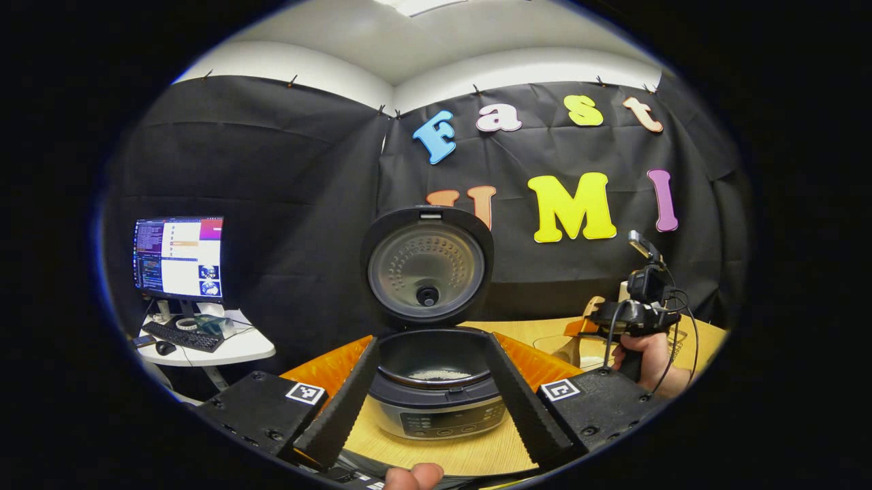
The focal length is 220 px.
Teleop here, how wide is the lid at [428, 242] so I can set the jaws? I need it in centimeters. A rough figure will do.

About 21 cm, judging by the image.

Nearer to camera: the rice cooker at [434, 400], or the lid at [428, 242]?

The rice cooker.

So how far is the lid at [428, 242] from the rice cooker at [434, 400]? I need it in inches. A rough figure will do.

About 9 in apart.

